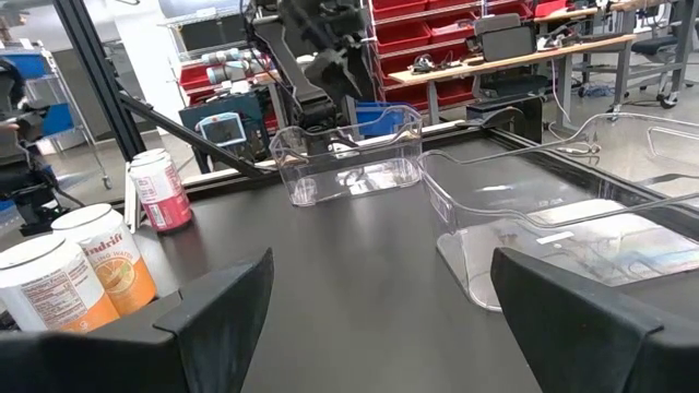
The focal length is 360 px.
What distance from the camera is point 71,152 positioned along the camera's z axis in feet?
14.19

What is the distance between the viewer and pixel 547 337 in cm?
8.1

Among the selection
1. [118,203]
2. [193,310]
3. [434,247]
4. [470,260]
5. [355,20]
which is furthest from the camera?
[118,203]

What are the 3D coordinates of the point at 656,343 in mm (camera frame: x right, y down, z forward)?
(49, 23, 56)

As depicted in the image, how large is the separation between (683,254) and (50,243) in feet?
1.88

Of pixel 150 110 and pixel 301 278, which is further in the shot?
pixel 150 110

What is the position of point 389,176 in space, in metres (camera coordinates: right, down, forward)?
(0.066, -0.037, 0.604)

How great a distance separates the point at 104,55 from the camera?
0.67 metres

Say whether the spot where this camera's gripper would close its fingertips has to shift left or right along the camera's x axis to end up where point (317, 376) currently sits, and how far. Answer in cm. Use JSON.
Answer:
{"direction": "left", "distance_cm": 3.7}

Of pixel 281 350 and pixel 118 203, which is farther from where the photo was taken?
pixel 118 203

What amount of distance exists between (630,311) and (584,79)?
4.81 meters

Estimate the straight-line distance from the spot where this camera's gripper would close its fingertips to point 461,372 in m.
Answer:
0.20

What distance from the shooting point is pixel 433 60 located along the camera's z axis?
3244 mm

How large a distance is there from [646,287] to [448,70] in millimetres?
2616

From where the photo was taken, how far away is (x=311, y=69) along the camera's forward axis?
1.891 feet

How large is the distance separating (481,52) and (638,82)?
1.98 meters

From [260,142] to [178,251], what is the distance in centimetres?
241.1

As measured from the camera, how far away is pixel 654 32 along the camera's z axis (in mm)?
3366

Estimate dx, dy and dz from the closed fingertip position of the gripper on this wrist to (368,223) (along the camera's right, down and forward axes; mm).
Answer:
(15, 17, 396)

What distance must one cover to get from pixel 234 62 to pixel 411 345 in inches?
117.68

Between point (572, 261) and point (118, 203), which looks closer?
point (572, 261)

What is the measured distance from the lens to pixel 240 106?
2707mm

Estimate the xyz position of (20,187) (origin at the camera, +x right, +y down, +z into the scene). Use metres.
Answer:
(-0.657, -0.022, 0.699)

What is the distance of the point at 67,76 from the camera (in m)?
3.97

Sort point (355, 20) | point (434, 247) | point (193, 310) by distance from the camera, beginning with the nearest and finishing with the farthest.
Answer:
1. point (193, 310)
2. point (434, 247)
3. point (355, 20)

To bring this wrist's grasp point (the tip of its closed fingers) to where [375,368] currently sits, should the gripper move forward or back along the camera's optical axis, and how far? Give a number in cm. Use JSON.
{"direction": "forward", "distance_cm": 16.8}

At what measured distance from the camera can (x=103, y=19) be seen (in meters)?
3.75
